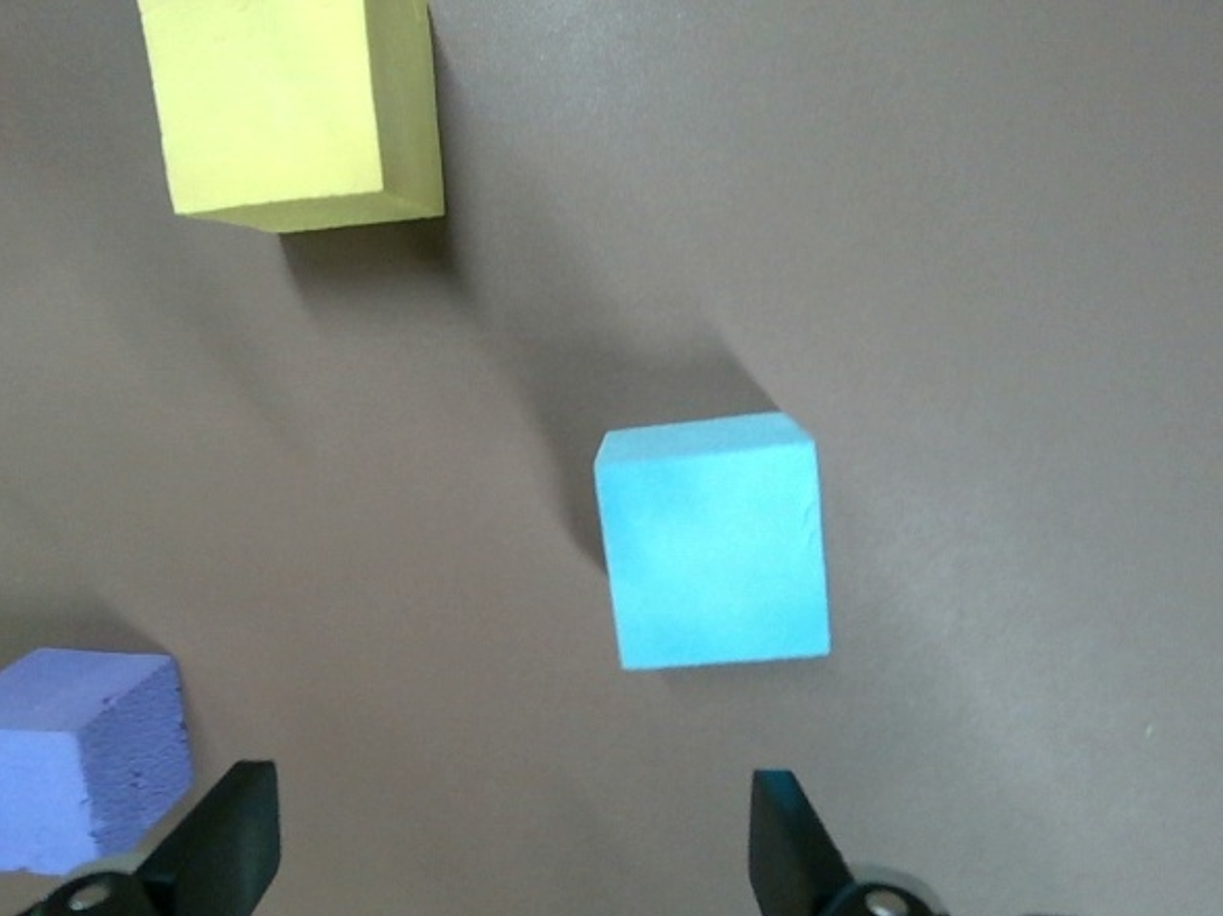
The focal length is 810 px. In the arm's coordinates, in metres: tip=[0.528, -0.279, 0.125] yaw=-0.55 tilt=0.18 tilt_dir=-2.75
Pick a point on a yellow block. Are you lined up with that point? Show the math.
Yellow block: at (295, 102)
Going straight down, the gripper lands at: (576, 593)
Error right in the image ≈ -0.064 m
Error up in the image ≈ 0.153 m
Image right, in the arm's axes = (cos(yaw), sin(yaw)) = (cos(-0.55), sin(-0.55)) = (0.853, -0.523)
Image up, in the arm's axes = (-sin(yaw), cos(yaw)) = (0.523, 0.853)
Move = error right * image right + error up * image up = -0.064 * (0.853, -0.523) + 0.153 * (0.523, 0.853) = (0.025, 0.164) m
Target = tip + move = (0.528, -0.279) + (0.025, 0.164) = (0.553, -0.115) m
Distance to move = sqrt(0.025^2 + 0.164^2) = 0.166 m
Lined up (within 0.02 m)? 0.166 >= 0.02, so no
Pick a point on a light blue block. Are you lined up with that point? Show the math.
Light blue block: at (709, 506)
Going straight down, the gripper lands at: (576, 593)
Error right in the image ≈ 0.043 m
Error up in the image ≈ 0.047 m
Image right, in the arm's axes = (cos(yaw), sin(yaw)) = (cos(-0.55), sin(-0.55)) = (0.853, -0.523)
Image up, in the arm's axes = (-sin(yaw), cos(yaw)) = (0.523, 0.853)
Move = error right * image right + error up * image up = 0.043 * (0.853, -0.523) + 0.047 * (0.523, 0.853) = (0.061, 0.018) m
Target = tip + move = (0.528, -0.279) + (0.061, 0.018) = (0.589, -0.261) m
Distance to move = sqrt(0.061^2 + 0.018^2) = 0.064 m
Lined up (within 0.02 m)? 0.064 >= 0.02, so no
